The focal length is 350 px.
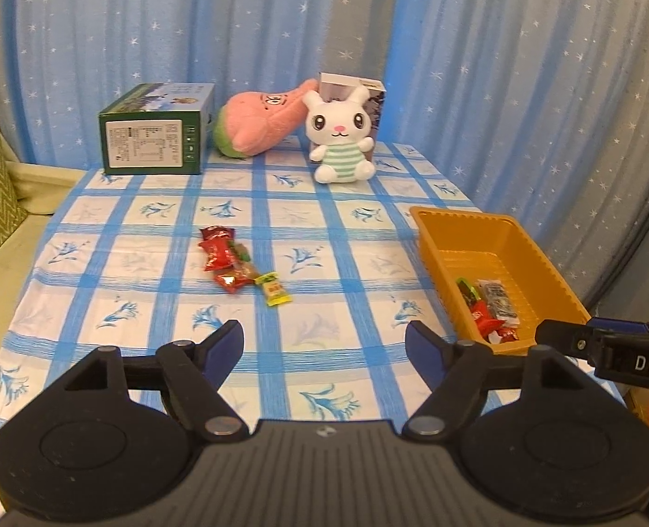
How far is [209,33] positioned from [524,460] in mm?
1046

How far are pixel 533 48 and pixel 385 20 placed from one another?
418 millimetres

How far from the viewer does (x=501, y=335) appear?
0.412 meters

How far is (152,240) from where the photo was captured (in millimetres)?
467

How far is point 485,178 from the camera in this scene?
0.948 metres

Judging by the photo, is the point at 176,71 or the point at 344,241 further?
the point at 176,71

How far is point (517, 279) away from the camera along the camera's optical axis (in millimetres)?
518

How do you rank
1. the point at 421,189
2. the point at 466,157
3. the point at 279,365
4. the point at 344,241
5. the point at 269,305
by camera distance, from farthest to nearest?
1. the point at 466,157
2. the point at 421,189
3. the point at 344,241
4. the point at 269,305
5. the point at 279,365

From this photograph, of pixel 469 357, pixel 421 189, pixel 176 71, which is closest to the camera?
pixel 469 357

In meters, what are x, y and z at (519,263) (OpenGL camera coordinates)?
(0.329, -0.004, -0.521)

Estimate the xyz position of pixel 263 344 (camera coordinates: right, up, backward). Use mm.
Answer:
(-67, -90, -375)

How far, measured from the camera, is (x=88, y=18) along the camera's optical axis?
0.684 metres

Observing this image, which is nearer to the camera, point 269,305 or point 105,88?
point 269,305

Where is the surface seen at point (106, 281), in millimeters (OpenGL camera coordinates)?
(-286, -27, -393)

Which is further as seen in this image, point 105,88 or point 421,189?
point 105,88

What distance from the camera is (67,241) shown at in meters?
0.425

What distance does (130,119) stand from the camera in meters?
0.524

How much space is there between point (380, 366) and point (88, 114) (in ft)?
3.910

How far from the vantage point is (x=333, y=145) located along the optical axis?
24.82 inches

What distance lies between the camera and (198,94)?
645 mm

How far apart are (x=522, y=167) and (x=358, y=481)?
3.825ft

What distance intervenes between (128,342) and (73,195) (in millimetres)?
368

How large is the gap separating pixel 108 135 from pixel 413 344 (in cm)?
65.4
